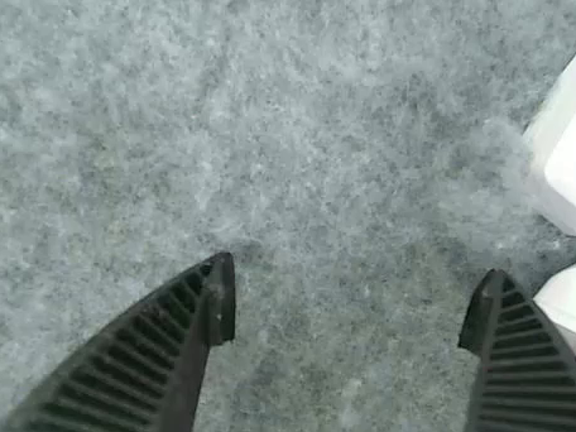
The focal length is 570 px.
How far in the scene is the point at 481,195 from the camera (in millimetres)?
147

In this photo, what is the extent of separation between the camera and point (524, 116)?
150 millimetres

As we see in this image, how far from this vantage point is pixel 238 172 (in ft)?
0.430

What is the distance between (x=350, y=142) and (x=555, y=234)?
0.062 metres

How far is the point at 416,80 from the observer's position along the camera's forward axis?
14.1 centimetres

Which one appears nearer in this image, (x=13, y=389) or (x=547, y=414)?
(x=547, y=414)

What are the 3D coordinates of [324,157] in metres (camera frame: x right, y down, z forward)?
(0.009, -0.014, 0.136)

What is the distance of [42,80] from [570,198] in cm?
12.3

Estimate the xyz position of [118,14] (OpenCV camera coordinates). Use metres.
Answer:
(-0.037, -0.044, 0.123)

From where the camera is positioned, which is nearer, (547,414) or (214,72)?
(547,414)

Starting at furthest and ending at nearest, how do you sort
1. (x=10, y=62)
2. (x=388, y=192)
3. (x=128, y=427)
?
(x=388, y=192) > (x=10, y=62) > (x=128, y=427)

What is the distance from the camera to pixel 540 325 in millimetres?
108

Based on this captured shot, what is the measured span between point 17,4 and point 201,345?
8.1cm

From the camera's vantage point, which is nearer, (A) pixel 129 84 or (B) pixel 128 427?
(B) pixel 128 427

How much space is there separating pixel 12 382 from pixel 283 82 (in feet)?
0.288

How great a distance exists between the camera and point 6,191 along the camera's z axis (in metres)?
0.119

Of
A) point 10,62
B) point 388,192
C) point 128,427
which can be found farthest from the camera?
point 388,192

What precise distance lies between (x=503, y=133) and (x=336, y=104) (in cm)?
4.6

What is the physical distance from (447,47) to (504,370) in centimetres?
8.3

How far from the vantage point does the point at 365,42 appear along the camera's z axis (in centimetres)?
13.8

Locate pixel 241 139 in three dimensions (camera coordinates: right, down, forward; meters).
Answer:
(-0.011, -0.018, 0.131)

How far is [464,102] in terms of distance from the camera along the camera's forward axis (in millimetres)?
145

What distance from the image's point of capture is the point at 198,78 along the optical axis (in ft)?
0.420
